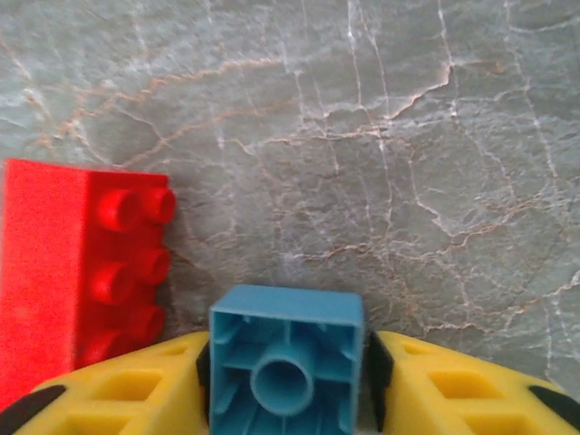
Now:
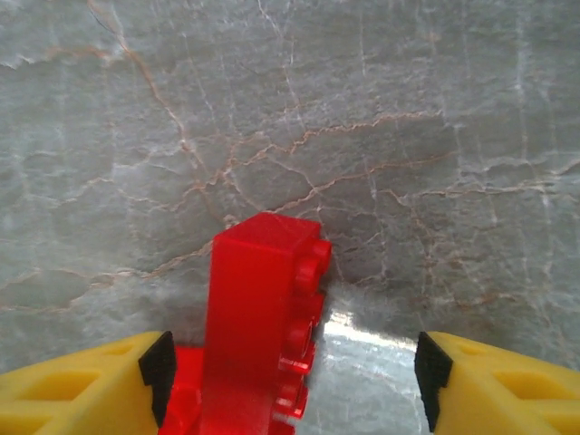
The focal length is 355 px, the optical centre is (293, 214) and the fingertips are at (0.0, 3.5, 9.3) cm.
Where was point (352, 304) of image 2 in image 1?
[201, 265]
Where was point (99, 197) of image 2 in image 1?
out of view
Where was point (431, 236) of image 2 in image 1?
[278, 186]
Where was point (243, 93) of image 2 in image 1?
[91, 40]
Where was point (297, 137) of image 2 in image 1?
[145, 85]
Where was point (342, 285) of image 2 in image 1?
[191, 245]
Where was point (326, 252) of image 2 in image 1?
[161, 198]
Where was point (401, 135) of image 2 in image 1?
[245, 82]
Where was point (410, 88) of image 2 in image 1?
[252, 35]
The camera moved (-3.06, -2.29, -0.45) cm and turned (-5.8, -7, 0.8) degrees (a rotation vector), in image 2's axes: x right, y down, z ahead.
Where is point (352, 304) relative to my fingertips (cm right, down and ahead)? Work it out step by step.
In image 1: (201, 265)
Lens distortion: small
Corrected for the turn = (201, 265) rotated by (5.8, 7, -0.8) degrees = (247, 229)
Parallax in x = 247 - 352 = -105 px
Pixels from centre = 247 - 293 = -46 px
Depth = (focal length × move right - pixels from centre × move ahead) / parallax = (355 × (-3.06) - (-46) × (-0.45)) / (-105) = (-1086.3 - 20.7) / (-105) = -1107 / (-105) = 10.5 cm
Right of the camera = (x - centre x) × depth / focal length = (352 - 293) × 10.5 / 355 = 1.7 cm
Down from the camera = (y - centre y) × depth / focal length = (304 - 214) × 10.5 / 355 = 2.7 cm
From the fingertips = (right, down, depth) - fingertips = (1.7, 2.7, 10.5) - (0.0, 3.5, 9.3) = (1.7, -0.8, 1.2) cm
If I closed now, would that point be between the fingertips? maybe
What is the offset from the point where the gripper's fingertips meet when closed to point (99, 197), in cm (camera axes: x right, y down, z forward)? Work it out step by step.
In image 1: out of view, so can't triangulate
Depth ≈ 12.5 cm
Right of the camera = (x - centre x) × depth / focal length = (99 - 293) × 12.5 / 355 = -6.8 cm
Down from the camera = (y - centre y) × depth / focal length = (197 - 214) × 12.5 / 355 = -0.6 cm
From the fingertips = (right, down, depth) - fingertips = (-6.8, -0.6, 12.5) - (0.0, 3.5, 9.3) = (-6.8, -4.1, 3.2) cm
If I closed now, would that point be between the fingertips? no
